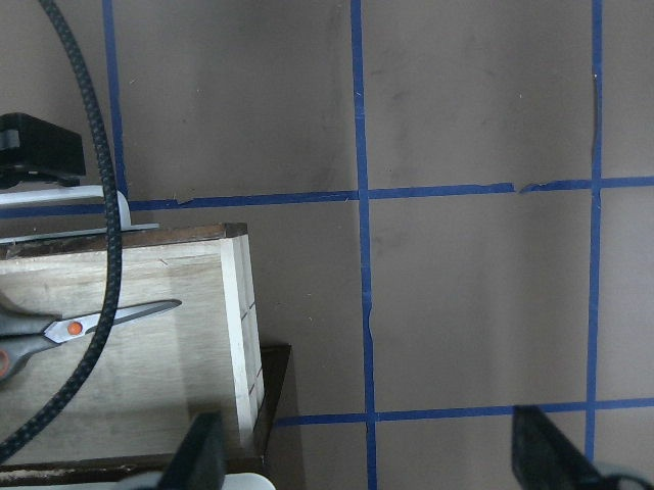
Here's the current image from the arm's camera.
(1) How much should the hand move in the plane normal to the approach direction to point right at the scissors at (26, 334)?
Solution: 247 mm left, then 31 mm down
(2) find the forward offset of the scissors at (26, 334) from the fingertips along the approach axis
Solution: 199 mm
